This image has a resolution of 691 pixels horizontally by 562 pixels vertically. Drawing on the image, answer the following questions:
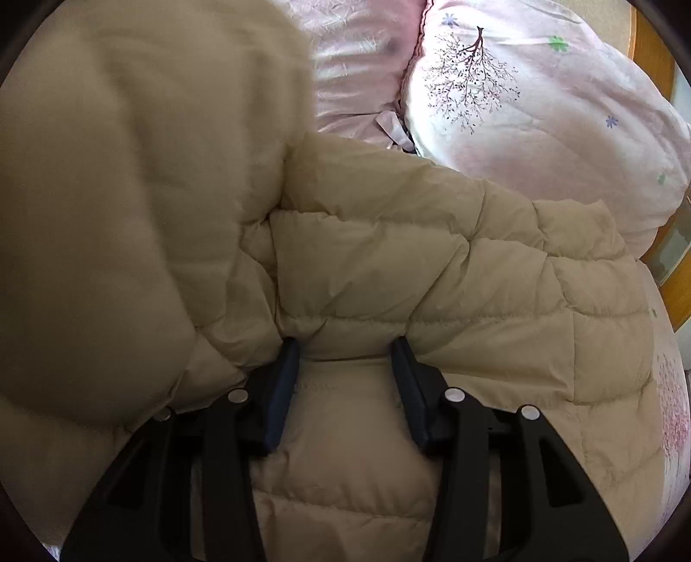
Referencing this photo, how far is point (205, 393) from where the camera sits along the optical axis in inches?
3.00

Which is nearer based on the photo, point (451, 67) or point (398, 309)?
point (398, 309)

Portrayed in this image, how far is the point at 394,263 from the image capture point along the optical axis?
0.324ft

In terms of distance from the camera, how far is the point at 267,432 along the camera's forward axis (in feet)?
0.205

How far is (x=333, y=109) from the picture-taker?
281 mm

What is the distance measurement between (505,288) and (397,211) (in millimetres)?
66

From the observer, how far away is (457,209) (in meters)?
0.109

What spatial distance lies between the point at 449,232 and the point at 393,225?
0.027 meters

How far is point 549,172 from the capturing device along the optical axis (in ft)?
0.803

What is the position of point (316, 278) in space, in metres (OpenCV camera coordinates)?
(-0.010, -0.002, 0.096)

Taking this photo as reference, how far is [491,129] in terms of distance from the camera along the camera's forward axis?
0.253 meters

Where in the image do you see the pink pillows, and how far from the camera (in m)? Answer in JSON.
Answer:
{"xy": [539, 129], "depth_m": 0.217}

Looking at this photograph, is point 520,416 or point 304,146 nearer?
point 520,416

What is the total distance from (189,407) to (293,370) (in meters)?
0.043

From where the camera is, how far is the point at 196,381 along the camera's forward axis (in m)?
0.075

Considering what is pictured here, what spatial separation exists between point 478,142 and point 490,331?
28.1 centimetres

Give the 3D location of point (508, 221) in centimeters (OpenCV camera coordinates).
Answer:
(8.9, -3.3, 12.1)

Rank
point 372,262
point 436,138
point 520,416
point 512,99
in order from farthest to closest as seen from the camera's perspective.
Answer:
point 436,138, point 512,99, point 372,262, point 520,416
